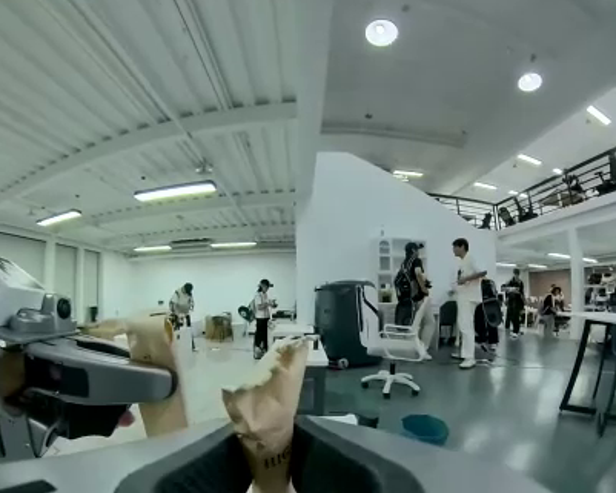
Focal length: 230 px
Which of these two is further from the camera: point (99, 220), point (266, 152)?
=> point (99, 220)
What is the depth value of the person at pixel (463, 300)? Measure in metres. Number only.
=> 3.01
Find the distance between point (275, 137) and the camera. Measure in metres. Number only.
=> 2.70
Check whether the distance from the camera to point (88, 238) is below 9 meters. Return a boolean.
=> true
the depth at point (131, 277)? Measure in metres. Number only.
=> 4.72
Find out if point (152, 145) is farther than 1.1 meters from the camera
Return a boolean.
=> true
